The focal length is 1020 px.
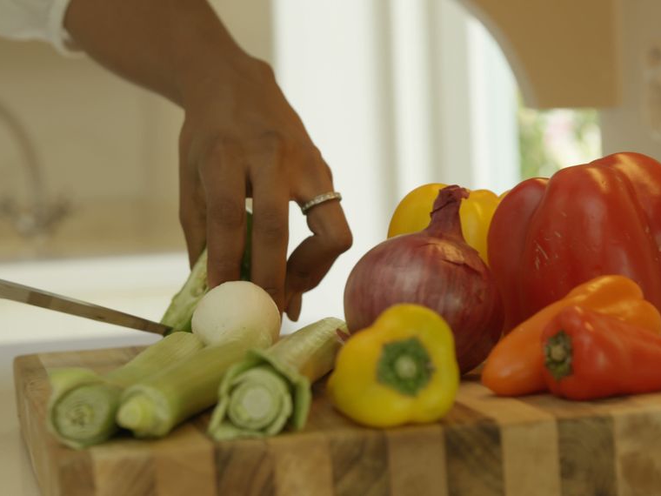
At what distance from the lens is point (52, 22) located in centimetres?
103

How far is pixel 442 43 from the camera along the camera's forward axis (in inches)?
123

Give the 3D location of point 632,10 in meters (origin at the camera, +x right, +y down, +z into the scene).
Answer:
(0.39, -0.31, 1.34)

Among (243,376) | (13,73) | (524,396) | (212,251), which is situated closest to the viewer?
(243,376)

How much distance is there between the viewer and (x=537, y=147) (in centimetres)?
486

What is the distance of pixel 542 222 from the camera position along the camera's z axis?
0.72 metres

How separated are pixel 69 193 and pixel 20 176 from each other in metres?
0.22

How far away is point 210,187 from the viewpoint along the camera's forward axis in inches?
32.8

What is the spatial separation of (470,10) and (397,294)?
73cm

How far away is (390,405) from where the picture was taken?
0.51m

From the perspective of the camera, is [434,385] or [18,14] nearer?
[434,385]

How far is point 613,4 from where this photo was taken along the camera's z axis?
1350 millimetres

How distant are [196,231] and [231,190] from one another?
0.40ft

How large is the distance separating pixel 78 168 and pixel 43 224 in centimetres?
41

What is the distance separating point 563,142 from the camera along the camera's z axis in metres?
4.76

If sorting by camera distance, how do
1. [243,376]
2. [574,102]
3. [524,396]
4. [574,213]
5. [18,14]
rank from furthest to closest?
[574,102], [18,14], [574,213], [524,396], [243,376]

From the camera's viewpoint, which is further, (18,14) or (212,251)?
(18,14)

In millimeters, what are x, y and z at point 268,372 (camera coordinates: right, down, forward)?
(-31, 61, 505)

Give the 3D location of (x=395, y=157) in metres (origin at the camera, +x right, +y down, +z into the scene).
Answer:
(0.20, -0.28, 3.17)

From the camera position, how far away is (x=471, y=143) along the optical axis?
10.5 feet

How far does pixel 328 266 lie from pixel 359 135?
231cm

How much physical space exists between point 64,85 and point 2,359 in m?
3.24
